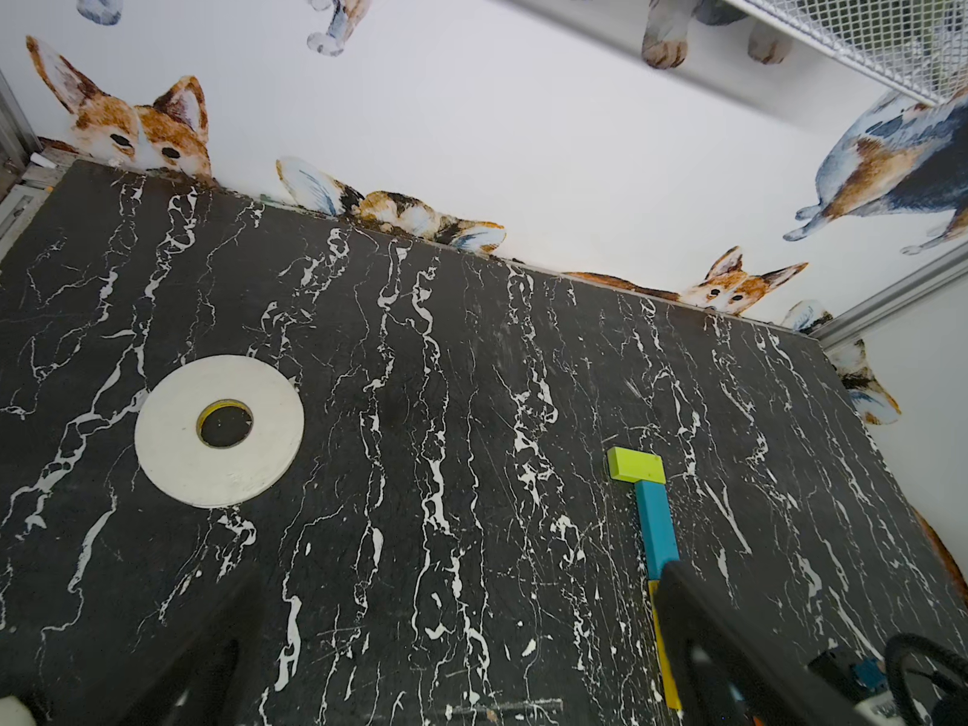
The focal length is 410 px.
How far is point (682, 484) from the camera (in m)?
0.460
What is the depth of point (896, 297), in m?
0.625
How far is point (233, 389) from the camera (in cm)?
35.0
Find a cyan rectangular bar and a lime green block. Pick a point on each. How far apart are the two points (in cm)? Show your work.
Cyan rectangular bar: pixel (653, 505), depth ≈ 41.5 cm
Lime green block: pixel (629, 464), depth ≈ 43.2 cm
Gap in the image plane ≈ 3.9 cm
Depth gap = 43.2 - 41.5 = 1.7 cm
Distance = √(gap in the image plane² + depth gap²) = √(3.9² + 1.7²) = 4.3 cm
